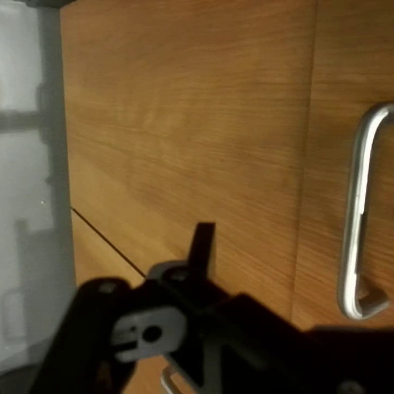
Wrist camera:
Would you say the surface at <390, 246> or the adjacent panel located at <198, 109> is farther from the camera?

adjacent panel located at <198, 109>

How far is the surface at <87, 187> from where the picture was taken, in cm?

70.2

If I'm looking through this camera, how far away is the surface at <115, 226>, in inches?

23.5

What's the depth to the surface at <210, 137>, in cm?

34.3

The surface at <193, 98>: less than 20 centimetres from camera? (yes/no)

No

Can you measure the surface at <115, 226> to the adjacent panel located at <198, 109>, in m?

0.294

